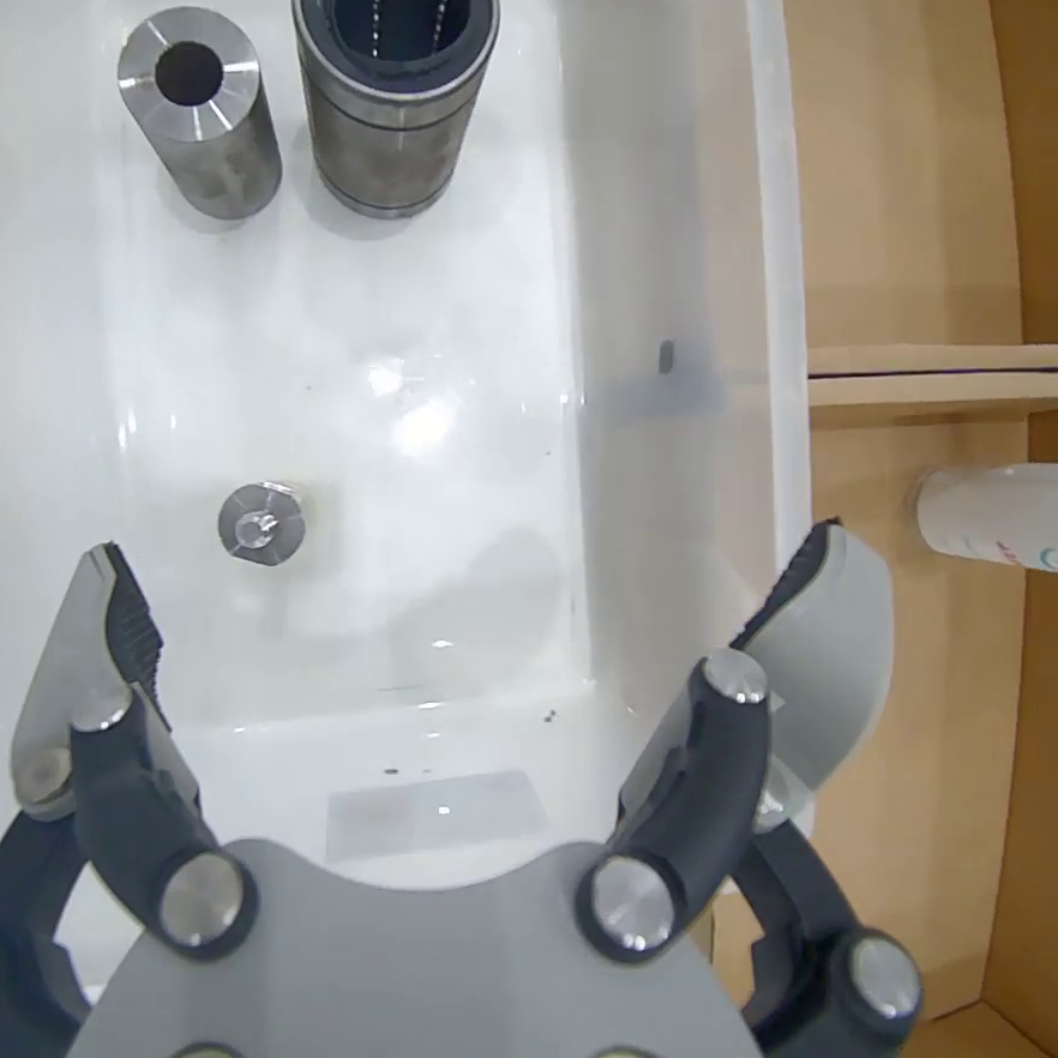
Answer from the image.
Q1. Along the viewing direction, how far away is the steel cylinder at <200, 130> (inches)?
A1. 5.9 in

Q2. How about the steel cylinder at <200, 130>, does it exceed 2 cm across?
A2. yep

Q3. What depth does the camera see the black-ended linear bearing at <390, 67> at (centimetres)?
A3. 13.7 cm

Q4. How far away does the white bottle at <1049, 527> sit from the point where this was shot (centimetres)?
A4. 18.3 cm

